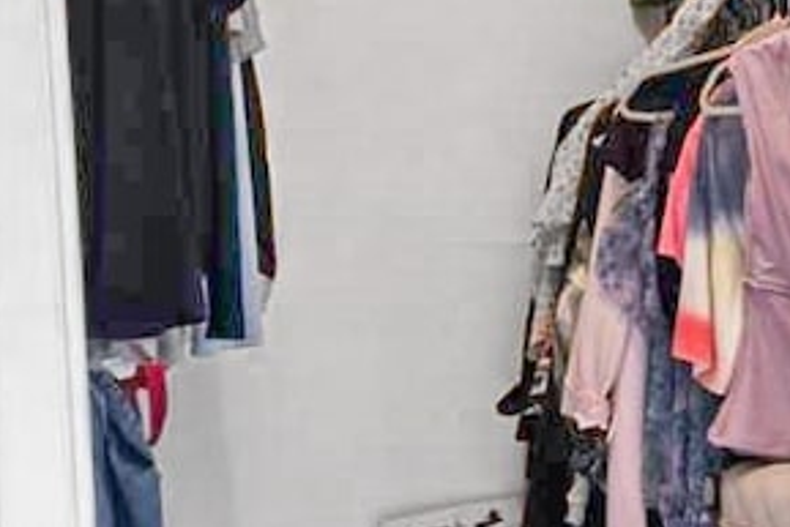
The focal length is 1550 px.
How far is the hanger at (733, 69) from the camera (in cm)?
222.6
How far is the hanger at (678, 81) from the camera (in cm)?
248.0
